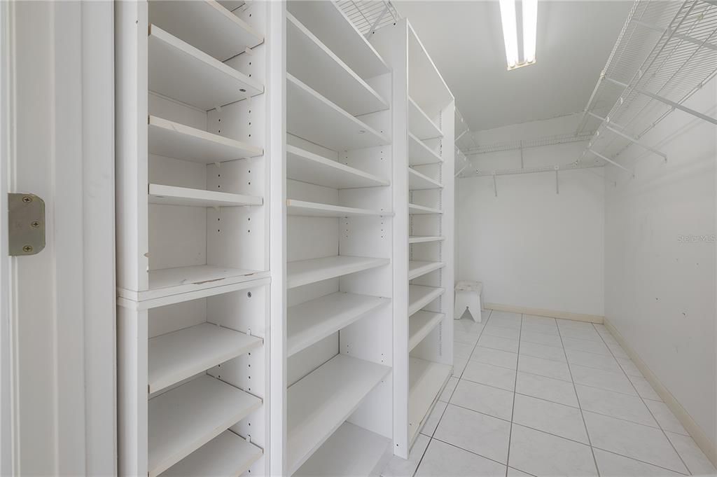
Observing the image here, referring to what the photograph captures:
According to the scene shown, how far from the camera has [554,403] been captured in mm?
1959

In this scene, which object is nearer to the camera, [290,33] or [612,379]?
[290,33]

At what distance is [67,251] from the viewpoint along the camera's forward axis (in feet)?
1.86

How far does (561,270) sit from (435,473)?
3.44m

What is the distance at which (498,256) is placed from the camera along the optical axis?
4.21 m

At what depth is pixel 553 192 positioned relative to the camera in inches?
152

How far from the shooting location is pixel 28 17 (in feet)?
1.71

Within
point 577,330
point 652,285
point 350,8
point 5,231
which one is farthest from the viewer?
point 577,330

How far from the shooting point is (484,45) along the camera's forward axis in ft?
7.25

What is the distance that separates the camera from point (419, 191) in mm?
2535

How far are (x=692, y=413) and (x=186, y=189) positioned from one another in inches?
108

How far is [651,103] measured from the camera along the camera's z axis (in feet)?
7.09

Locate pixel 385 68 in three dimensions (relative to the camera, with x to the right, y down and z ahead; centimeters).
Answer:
(14, -89, 150)

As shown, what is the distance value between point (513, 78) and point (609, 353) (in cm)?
277

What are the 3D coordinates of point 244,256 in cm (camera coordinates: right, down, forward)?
(-35, 6, 88)

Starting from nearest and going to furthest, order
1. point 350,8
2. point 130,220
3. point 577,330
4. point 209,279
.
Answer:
point 130,220
point 209,279
point 350,8
point 577,330

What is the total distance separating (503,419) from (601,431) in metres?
0.53

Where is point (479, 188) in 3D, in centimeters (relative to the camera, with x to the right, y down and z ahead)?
(181, -76, 430)

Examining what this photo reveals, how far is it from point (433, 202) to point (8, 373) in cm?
240

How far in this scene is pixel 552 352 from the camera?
277cm

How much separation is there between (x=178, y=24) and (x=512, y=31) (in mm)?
1885

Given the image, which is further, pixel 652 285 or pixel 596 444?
pixel 652 285

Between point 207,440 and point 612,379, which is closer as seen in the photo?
point 207,440
